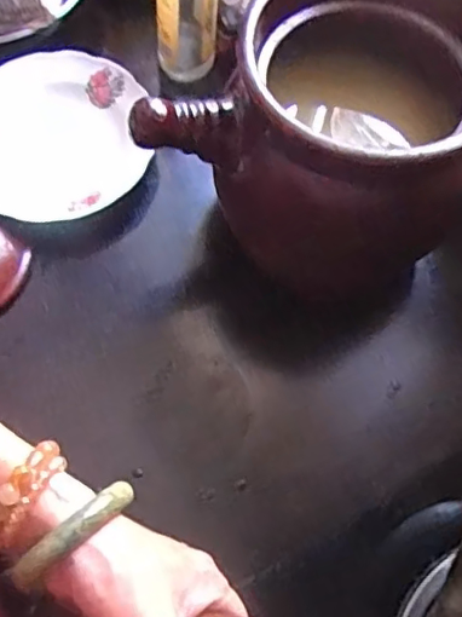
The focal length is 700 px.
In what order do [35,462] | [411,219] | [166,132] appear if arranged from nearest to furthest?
[35,462], [166,132], [411,219]

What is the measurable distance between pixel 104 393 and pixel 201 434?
0.091m

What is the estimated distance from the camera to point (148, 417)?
0.601 m

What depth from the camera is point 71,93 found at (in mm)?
698

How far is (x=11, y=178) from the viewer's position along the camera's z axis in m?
0.662

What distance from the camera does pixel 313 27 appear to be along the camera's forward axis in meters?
0.557

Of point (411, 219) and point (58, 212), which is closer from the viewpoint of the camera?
point (58, 212)

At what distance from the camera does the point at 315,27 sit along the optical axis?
0.557 m

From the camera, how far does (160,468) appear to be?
58.9 cm

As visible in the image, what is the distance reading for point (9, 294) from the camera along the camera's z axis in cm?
62.4

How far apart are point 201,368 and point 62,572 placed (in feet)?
0.900

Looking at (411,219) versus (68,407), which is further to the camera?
(411,219)

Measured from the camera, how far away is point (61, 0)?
0.695m

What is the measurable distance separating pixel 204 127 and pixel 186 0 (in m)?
0.263

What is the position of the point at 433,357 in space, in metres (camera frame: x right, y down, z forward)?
(0.202, 0.048, 0.747)

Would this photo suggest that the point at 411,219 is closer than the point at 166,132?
No

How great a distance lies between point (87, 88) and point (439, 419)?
1.616 feet

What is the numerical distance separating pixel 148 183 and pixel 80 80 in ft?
0.466

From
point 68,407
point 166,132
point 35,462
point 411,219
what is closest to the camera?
point 35,462

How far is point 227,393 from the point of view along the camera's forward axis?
60.8cm

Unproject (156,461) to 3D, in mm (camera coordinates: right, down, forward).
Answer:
(-64, 126, 589)

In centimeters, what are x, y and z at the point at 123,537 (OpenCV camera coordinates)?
(-5.9, 12.3, 38.3)

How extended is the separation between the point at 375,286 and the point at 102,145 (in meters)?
0.315
